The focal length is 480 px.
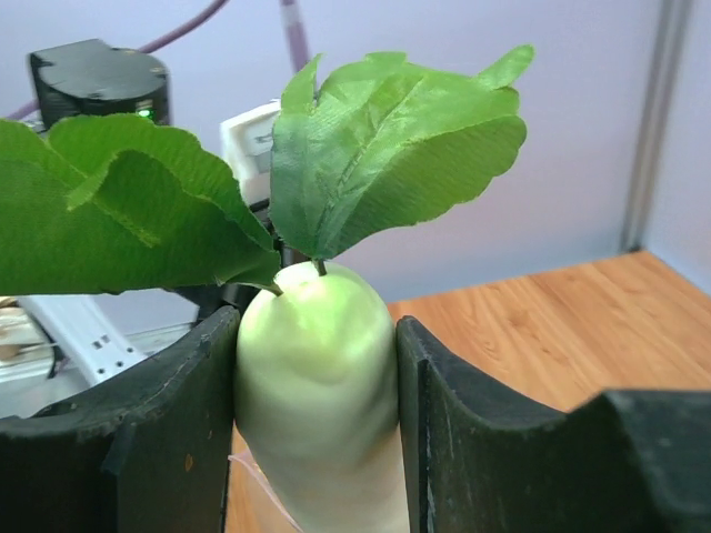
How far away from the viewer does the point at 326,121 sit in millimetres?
120

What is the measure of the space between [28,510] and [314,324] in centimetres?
7.2

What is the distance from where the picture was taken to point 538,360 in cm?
65.5

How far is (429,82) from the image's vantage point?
0.397 feet

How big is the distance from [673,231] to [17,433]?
92.2 cm

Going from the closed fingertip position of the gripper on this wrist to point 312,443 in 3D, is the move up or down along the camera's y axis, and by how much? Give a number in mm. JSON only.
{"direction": "down", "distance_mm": 27}

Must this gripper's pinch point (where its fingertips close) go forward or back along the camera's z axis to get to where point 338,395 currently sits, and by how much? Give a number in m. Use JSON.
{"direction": "back", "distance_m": 0.035}

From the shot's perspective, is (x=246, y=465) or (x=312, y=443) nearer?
(x=312, y=443)

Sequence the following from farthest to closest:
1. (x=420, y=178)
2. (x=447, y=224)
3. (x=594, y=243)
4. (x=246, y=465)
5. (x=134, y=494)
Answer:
(x=594, y=243), (x=447, y=224), (x=246, y=465), (x=420, y=178), (x=134, y=494)

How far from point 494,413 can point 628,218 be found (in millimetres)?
910

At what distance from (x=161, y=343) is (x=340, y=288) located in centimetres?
77.8

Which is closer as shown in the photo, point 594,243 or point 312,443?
point 312,443

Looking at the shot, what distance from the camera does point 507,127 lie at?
0.377 feet

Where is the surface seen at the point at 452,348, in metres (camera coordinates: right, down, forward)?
(0.140, 0.118, 0.697)

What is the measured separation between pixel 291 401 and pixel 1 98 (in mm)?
700

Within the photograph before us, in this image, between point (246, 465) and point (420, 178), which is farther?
point (246, 465)

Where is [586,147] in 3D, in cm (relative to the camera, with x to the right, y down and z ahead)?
(37.0, -19.2, 77.4)

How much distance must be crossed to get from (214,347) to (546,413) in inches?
2.82

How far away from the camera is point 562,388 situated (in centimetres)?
60.9

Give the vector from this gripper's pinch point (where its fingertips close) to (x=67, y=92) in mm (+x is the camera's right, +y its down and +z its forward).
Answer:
(-114, -93, 52)

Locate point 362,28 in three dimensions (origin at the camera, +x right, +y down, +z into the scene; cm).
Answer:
(0.9, -32.1, 63.8)

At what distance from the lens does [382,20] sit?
0.64 meters

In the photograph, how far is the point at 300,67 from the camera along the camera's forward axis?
0.65 metres

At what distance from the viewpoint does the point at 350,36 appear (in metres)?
0.64

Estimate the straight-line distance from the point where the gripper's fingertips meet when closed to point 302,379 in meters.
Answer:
0.04

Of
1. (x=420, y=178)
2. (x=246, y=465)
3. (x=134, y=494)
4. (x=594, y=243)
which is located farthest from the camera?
(x=594, y=243)

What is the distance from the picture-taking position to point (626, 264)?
0.81m
